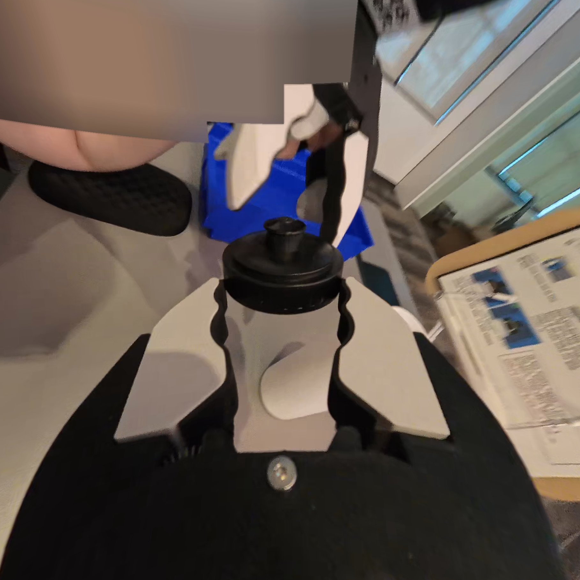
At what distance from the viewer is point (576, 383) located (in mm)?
311

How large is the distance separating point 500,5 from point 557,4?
1.426ft

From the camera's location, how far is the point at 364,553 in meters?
0.040

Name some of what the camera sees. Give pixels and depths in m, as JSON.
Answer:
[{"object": "black chair armrest", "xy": [109, 196], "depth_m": 0.334}, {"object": "wood-edged table", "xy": [563, 489], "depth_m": 0.287}, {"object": "black lid", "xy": [281, 275], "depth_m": 0.115}]

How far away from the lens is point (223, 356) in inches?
3.18

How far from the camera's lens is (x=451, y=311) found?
0.409 metres

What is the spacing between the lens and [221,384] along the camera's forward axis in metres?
0.071

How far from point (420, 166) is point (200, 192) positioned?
3.532 m

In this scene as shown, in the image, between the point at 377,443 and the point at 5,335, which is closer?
the point at 377,443

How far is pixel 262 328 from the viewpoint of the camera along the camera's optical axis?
1.253ft

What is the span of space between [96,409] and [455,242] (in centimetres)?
371.1

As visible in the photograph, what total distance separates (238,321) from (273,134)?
27.2 cm

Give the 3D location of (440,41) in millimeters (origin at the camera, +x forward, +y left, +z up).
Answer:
(2337, -1331, 2205)

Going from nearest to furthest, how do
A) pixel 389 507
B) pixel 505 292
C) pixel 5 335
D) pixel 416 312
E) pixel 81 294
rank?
pixel 389 507 < pixel 5 335 < pixel 81 294 < pixel 505 292 < pixel 416 312

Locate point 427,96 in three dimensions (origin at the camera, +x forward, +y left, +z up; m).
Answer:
(2.685, -1.405, 1.988)

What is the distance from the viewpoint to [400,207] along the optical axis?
3.234 meters

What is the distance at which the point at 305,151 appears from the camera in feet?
1.706

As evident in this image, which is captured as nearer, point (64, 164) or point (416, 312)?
point (64, 164)
